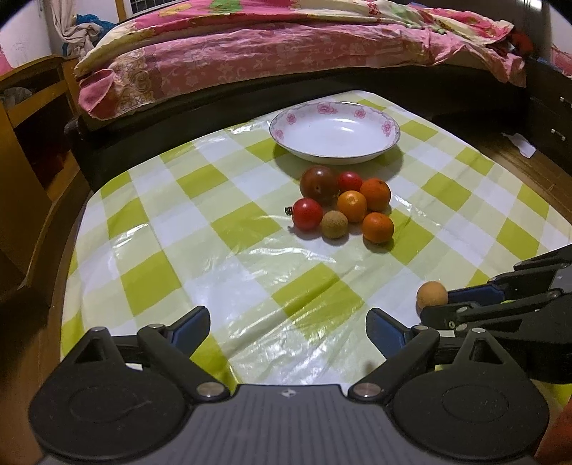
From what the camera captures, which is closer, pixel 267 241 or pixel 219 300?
pixel 219 300

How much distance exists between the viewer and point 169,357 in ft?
0.238

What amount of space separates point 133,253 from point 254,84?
0.349 meters

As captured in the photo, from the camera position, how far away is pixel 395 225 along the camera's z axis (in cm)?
25.5

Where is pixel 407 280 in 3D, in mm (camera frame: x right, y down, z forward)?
(103, 29, 212)

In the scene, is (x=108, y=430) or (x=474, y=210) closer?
(x=108, y=430)

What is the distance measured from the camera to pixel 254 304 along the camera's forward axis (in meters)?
0.207

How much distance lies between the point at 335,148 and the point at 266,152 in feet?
0.319

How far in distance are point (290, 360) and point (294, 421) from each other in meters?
0.133

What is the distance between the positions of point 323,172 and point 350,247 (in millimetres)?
82

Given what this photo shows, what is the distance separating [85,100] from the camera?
0.937ft

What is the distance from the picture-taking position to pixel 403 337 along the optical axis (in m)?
0.101

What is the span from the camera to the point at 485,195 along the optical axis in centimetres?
27.0

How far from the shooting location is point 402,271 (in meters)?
0.218

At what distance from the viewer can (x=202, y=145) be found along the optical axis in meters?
0.380

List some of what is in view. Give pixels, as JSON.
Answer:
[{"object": "wooden cabinet", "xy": [25, 118]}]

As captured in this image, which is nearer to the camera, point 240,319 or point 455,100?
point 240,319

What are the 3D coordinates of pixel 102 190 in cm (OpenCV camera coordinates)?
(-28.9, -9.0, 33.6)
